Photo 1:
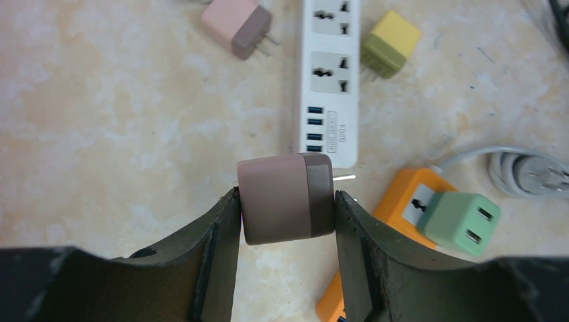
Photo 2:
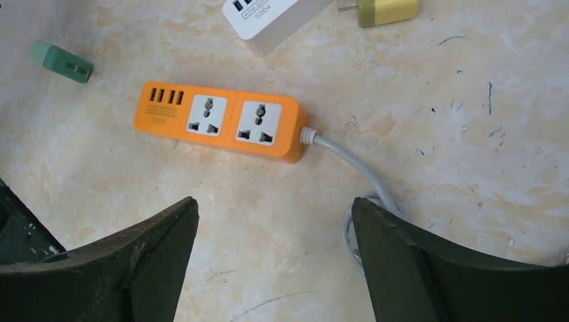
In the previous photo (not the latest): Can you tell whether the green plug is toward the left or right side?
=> Right.
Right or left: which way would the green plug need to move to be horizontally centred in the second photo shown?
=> Right.
